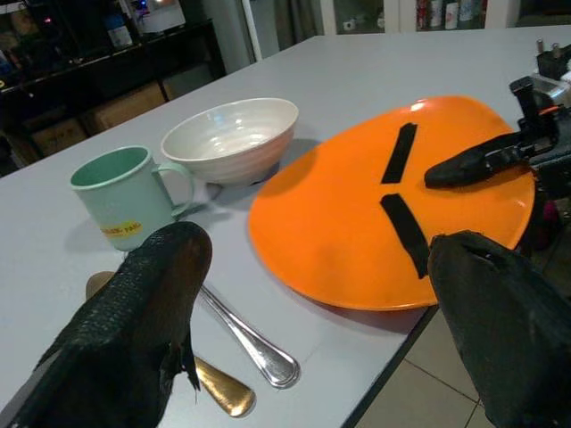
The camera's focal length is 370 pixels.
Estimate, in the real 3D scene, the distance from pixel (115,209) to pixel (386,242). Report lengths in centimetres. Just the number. 25.0
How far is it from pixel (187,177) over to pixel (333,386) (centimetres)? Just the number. 24.2
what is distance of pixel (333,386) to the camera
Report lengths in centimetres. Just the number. 21.9
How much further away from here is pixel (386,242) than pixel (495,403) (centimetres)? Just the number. 20.8
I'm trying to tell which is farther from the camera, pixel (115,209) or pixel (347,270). pixel (115,209)
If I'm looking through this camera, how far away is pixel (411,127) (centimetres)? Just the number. 36.9
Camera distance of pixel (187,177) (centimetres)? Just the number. 36.8
